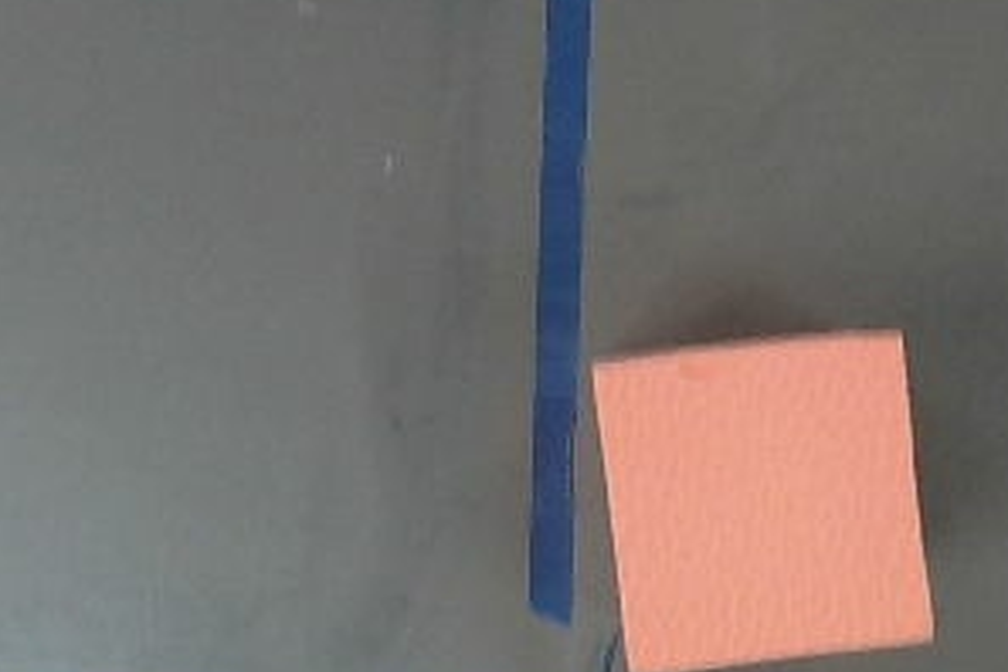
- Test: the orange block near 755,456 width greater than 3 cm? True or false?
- True.
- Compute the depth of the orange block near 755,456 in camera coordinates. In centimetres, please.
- About 29.7 cm.
